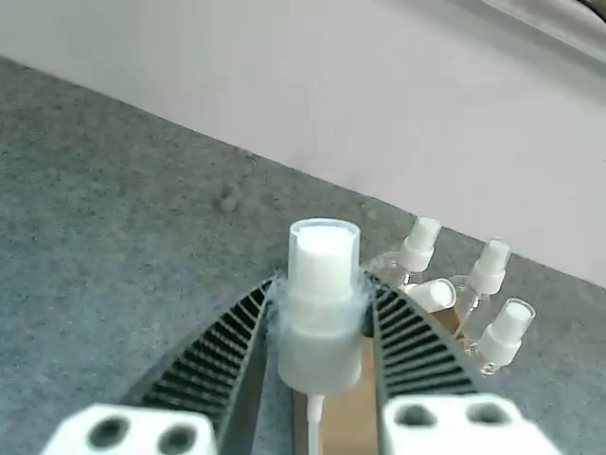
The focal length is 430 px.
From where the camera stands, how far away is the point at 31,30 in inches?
16.78

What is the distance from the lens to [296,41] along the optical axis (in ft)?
1.319

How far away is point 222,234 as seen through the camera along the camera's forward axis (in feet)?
1.323

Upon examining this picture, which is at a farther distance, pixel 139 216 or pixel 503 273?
pixel 139 216

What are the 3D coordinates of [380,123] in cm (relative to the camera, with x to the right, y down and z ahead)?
(8.1, -10.9, 45.0)

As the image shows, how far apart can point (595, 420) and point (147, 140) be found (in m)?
0.534

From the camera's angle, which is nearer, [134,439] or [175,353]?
[134,439]

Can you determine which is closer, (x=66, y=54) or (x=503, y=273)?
(x=503, y=273)

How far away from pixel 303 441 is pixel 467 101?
338 millimetres

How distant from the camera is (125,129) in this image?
1.463 ft

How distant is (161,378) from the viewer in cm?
8.9

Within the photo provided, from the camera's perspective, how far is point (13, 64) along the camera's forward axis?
448 mm

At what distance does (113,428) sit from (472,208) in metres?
0.499

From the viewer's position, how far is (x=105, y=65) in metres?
0.444

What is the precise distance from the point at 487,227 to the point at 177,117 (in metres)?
0.390

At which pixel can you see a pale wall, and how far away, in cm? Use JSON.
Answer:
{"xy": [379, 95], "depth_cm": 42.9}

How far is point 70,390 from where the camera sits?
279 mm

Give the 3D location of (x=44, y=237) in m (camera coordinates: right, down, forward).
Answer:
(-0.205, 0.008, 0.340)
